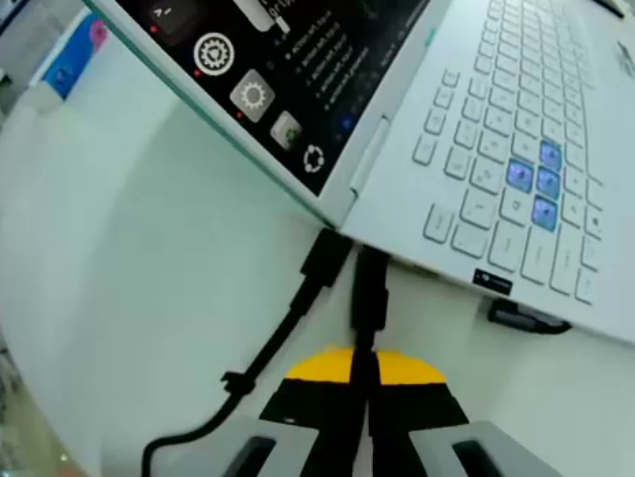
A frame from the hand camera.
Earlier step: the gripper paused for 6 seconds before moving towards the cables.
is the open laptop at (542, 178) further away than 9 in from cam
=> No
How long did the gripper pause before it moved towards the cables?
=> It paused for 6 seconds.
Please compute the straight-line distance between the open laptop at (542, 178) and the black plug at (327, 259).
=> 4.6 in
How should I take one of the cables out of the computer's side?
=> Grip the connector itself and pull it straight out, rather than tugging on the cord.
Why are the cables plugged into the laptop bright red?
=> They're black, not red.
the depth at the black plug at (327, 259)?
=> 4.7 in
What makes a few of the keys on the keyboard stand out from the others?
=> Four of them are coloured blue or purple, while the rest are pale.
